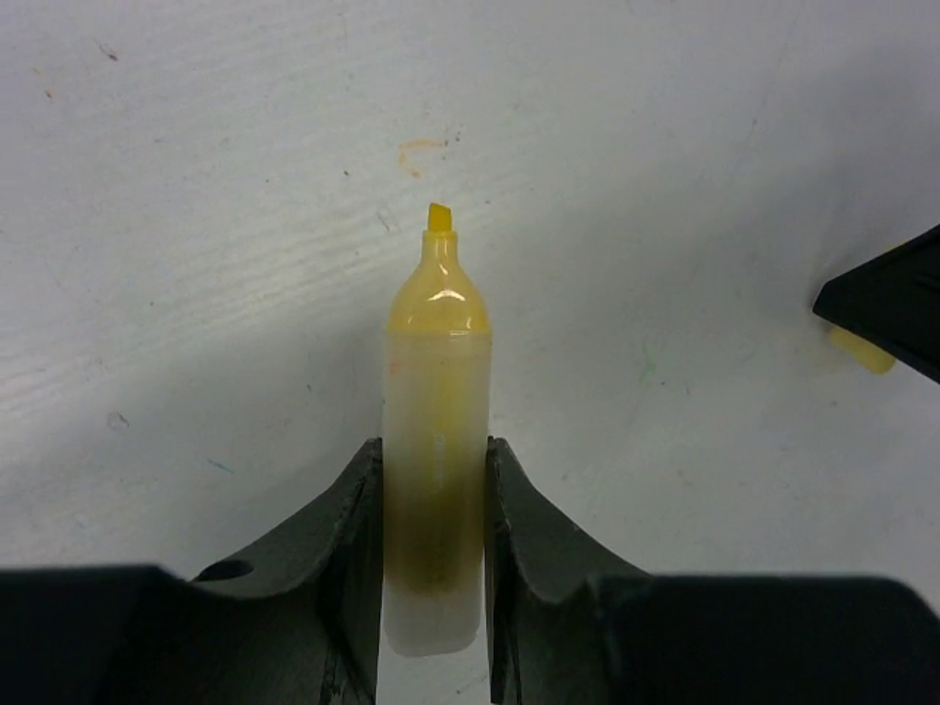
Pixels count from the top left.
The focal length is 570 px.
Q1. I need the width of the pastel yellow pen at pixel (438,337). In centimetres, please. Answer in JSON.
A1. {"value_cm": 2.3}

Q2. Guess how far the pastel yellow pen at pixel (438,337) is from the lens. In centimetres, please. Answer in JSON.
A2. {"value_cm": 12.0}

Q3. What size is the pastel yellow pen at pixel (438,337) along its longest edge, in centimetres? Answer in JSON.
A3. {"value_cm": 10.2}

